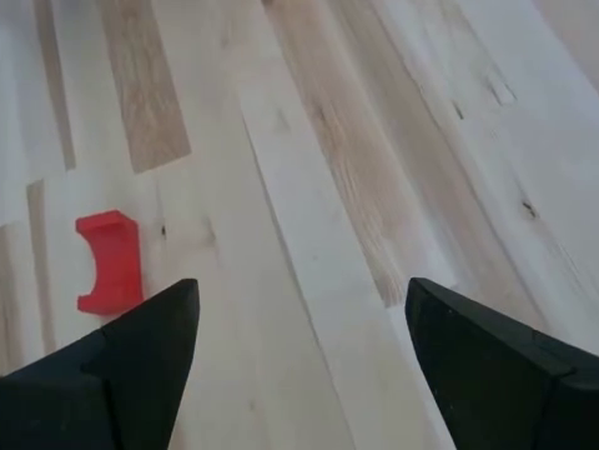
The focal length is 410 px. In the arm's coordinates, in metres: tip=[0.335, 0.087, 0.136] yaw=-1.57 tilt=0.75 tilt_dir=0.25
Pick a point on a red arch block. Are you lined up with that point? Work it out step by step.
Red arch block: at (109, 261)
Spot straight below the gripper: (338, 343)
Offset right in the picture ≈ -0.145 m
Offset up in the picture ≈ 0.052 m
Picture right, in the arm's axes = (cos(yaw), sin(yaw)) = (cos(-1.57), sin(-1.57)) = (0.001, -1.000)
Picture up, in the arm's axes = (-sin(yaw), cos(yaw)) = (1.000, 0.001)
Move = offset right * picture right + offset up * picture up = -0.145 * (0.001, -1.000) + 0.052 * (1.000, 0.001) = (0.052, 0.145) m
New position = tip + move = (0.335, 0.087) + (0.052, 0.145) = (0.387, 0.232) m
Length of the move = sqrt(0.052^2 + 0.145^2) = 0.154 m
Lined up (within 0.02 m)? 0.154 >= 0.02, so no
